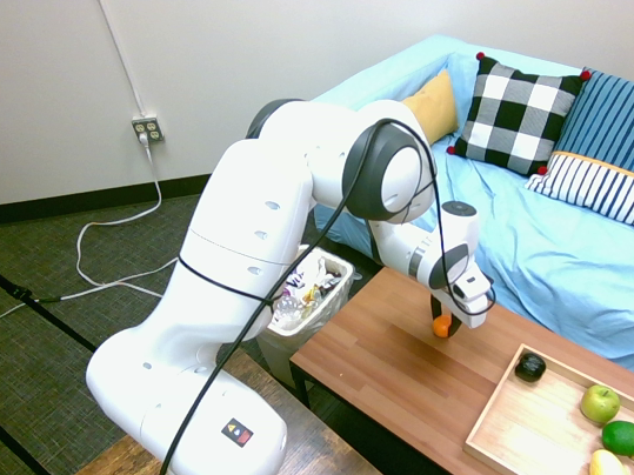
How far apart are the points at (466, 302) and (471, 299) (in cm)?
1.3
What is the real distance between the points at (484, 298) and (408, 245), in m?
0.212
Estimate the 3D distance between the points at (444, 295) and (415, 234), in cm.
21.1
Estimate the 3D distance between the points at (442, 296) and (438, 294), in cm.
1.7
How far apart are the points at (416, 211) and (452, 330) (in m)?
0.472
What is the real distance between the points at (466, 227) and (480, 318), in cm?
21.0
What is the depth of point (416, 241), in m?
0.865
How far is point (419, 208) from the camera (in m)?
0.668
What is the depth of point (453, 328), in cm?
106.2
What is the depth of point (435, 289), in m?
1.053
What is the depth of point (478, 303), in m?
0.950
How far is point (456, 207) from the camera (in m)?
0.879
